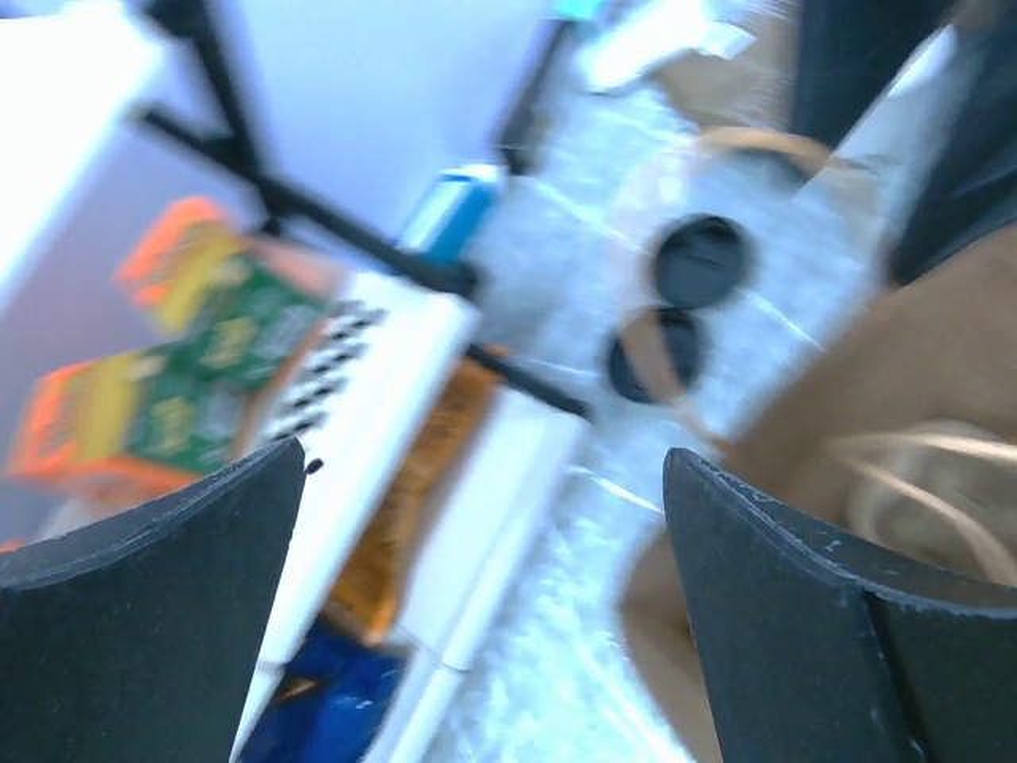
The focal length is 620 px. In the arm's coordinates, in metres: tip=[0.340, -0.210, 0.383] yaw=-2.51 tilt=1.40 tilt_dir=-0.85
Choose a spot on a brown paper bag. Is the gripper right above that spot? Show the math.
Brown paper bag: pixel (930, 350)
Going straight down, the gripper lands at: (736, 632)
Offset right in the picture ≈ 0.132 m
Offset up in the picture ≈ 0.099 m
Picture right, in the arm's axes = (cos(yaw), sin(yaw)) = (cos(-2.51), sin(-2.51)) = (-0.807, -0.590)
Picture up, in the arm's axes = (-sin(yaw), cos(yaw)) = (0.590, -0.807)
Move = offset right × picture right + offset up × picture up = 0.132 × (-0.807, -0.590) + 0.099 × (0.590, -0.807) = (-0.048, -0.158) m
Target = tip + move = (0.340, -0.210) + (-0.048, -0.158) = (0.292, -0.368) m
Distance to move = √((-0.048)² + (-0.158)²) = 0.165 m
Lined up (within 0.02 m)? 0.165 ≥ 0.02, so no
